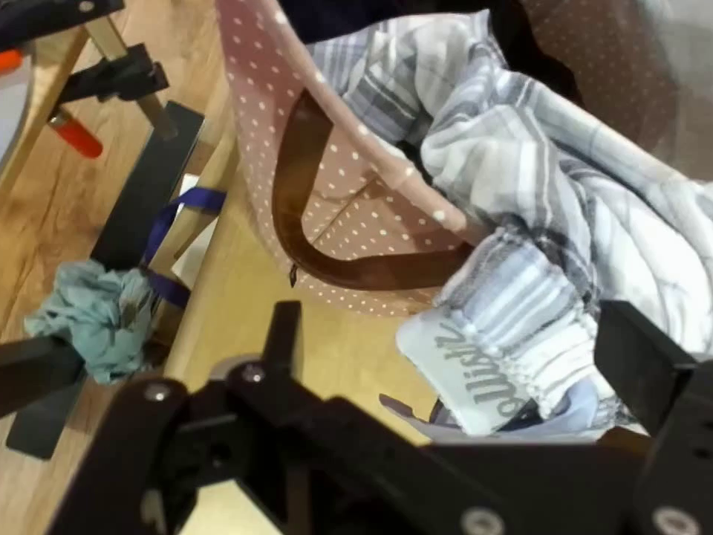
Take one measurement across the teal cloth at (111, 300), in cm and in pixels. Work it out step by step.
Real size ≈ 15.8 cm
Edge pixels: (78, 352), (132, 269)
Size in pixels = √((132 - 78)² + (352 - 269)²) = 99 px
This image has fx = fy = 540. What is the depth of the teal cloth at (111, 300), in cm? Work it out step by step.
Depth = focal length × real size / size in pixels = 540 × 15.8 / 99 = 86.2 cm
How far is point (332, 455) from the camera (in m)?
0.085
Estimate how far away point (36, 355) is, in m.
0.724
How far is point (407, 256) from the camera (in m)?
0.275
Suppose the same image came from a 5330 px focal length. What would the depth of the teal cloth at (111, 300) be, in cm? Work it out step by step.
Depth = focal length × real size / size in pixels = 5330 × 15.8 / 99 = 850.6 cm
